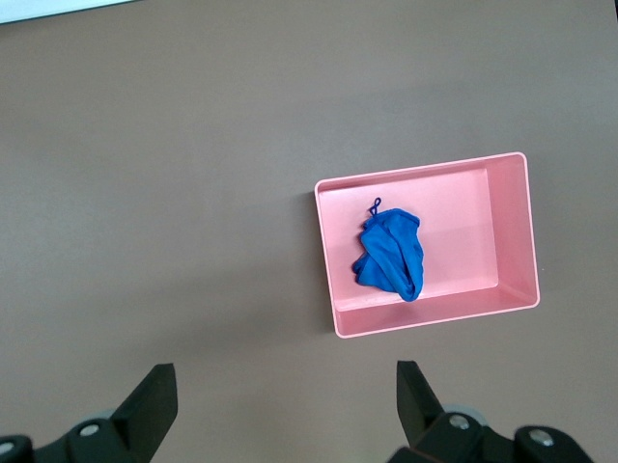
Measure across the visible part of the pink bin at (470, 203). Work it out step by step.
Actual size ≈ 32.8 cm
Edge pixels: (325, 260), (532, 230)
Apparent size = √((532 - 325)² + (260 - 230)²) = 209 px
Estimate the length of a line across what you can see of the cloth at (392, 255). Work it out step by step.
Actual size ≈ 13.5 cm
Edge pixels: (381, 289), (408, 213)
Apparent size = √((408 - 381)² + (289 - 213)²) = 81 px
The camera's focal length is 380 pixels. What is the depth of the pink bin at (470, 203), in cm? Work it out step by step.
Depth = focal length · actual size / apparent size = 380 · 32.8 / 209 = 59.6 cm
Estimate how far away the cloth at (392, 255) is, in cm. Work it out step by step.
Depth = focal length · actual size / apparent size = 380 · 13.5 / 81 = 63.3 cm
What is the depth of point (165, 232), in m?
0.639
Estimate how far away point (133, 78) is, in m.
0.616
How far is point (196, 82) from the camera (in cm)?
62.0
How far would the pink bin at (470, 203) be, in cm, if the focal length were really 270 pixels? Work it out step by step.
Depth = focal length · actual size / apparent size = 270 · 32.8 / 209 = 42.4 cm
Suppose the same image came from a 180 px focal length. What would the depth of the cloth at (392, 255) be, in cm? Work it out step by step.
Depth = focal length · actual size / apparent size = 180 · 13.5 / 81 = 30.0 cm
